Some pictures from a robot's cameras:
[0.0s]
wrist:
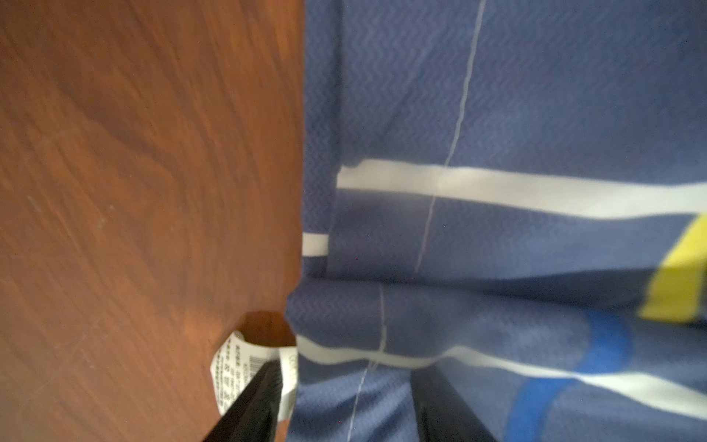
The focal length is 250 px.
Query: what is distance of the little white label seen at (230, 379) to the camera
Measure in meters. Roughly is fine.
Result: ~0.12m
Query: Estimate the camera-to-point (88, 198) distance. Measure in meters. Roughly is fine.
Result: ~0.09m
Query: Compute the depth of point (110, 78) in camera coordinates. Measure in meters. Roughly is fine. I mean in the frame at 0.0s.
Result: ~0.07m
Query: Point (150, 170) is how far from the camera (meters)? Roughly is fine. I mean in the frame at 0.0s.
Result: ~0.08m
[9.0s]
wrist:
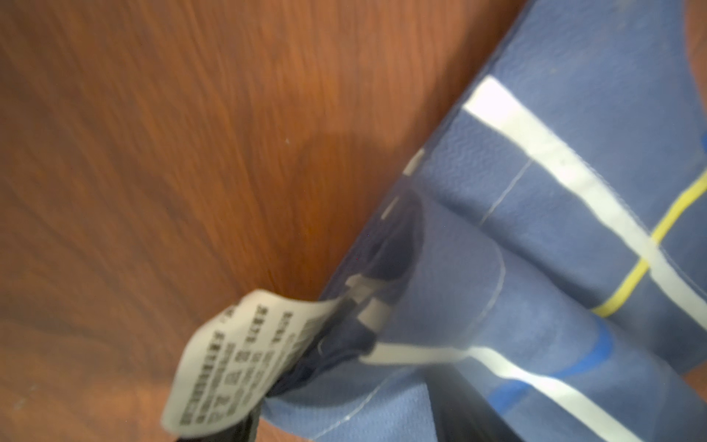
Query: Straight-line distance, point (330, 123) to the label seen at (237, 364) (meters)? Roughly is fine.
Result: ~0.06m
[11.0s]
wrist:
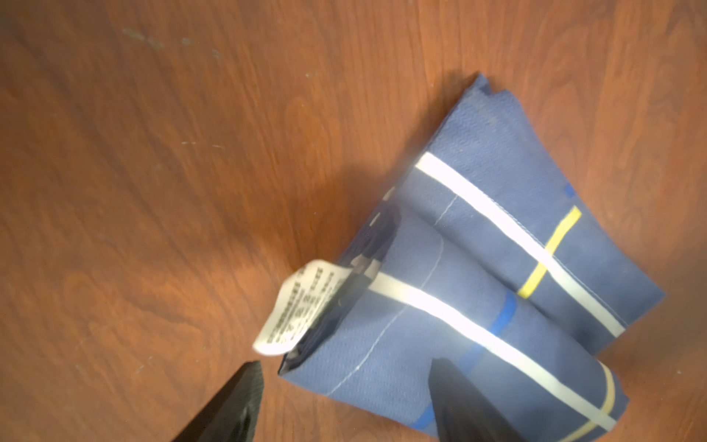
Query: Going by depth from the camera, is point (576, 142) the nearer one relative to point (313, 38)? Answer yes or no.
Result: No
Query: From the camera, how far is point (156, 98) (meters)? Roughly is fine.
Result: ~0.10m
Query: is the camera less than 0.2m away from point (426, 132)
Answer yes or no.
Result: Yes
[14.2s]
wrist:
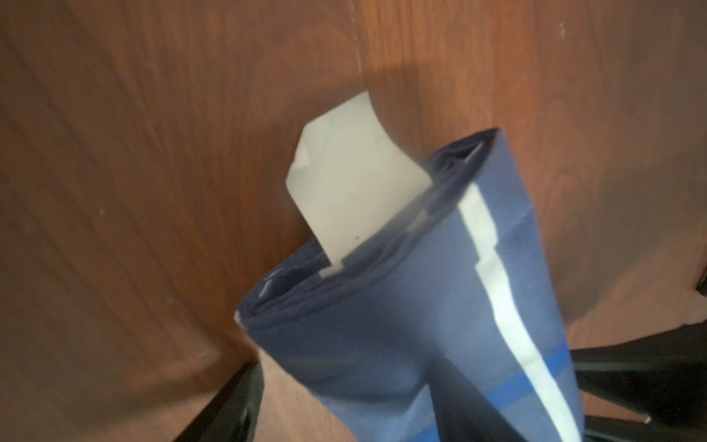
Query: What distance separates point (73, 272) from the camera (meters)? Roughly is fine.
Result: ~0.07m
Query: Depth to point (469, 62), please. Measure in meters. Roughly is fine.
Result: ~0.10m
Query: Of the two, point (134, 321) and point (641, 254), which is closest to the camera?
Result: Point (134, 321)
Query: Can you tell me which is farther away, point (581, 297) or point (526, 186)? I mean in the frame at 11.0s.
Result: Point (581, 297)
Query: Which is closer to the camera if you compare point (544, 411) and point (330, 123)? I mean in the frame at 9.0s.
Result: Point (330, 123)
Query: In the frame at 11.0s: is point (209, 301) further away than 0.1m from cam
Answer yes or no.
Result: Yes
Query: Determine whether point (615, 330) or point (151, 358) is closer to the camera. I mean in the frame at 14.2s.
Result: Point (151, 358)
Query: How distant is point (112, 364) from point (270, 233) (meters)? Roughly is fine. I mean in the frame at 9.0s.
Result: ~0.07m
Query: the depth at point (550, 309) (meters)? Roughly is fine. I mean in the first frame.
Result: ~0.07m
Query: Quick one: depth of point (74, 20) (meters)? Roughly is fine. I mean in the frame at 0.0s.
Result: ~0.07m
